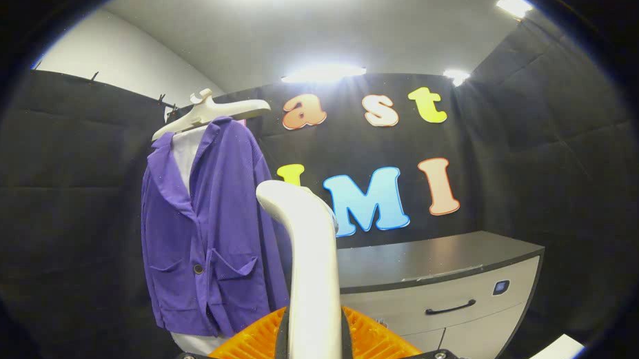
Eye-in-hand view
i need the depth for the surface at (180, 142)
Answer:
50.8 centimetres.
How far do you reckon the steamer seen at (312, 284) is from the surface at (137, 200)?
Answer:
120.5 centimetres.
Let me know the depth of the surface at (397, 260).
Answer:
48.1 centimetres.
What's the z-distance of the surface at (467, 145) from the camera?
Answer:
95.0 centimetres.
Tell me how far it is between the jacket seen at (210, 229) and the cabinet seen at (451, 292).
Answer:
50.0 centimetres.
